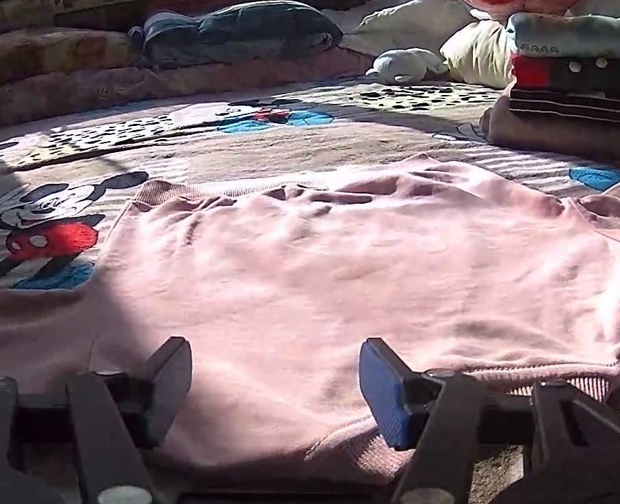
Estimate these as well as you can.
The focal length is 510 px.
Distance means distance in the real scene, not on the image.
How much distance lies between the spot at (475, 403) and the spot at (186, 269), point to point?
Roughly 249 millimetres in a straight line.

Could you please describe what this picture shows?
A pink garment with ribbed edges lies spread out on a cartoon-patterned blanket in front of two dark gripper jaws, with pillows or bedding and a stack of folded fabric in the background.

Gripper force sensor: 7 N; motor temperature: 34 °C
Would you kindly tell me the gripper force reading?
The gripper force reading is 7 N.

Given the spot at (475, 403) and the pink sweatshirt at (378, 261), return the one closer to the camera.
The spot at (475, 403) is nearer the lens.

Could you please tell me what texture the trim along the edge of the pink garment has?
Ribbed, with fine parallel ridges

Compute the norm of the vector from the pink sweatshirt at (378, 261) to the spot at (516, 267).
The distance is about 85 millimetres.

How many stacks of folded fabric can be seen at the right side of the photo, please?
There is one stack of folded fabric.

